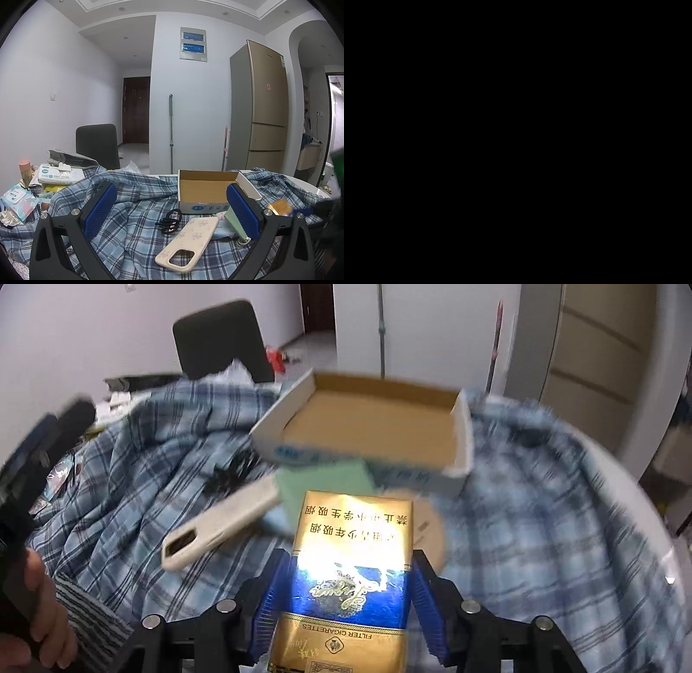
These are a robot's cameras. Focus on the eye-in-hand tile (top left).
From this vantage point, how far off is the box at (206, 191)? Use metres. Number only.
0.400
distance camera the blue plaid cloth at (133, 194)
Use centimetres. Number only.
31.7
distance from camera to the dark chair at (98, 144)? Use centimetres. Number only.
91.9
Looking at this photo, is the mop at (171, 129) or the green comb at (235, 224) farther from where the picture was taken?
mop
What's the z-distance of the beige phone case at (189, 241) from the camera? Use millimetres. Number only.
192
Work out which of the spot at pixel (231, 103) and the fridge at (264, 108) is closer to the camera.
fridge at (264, 108)
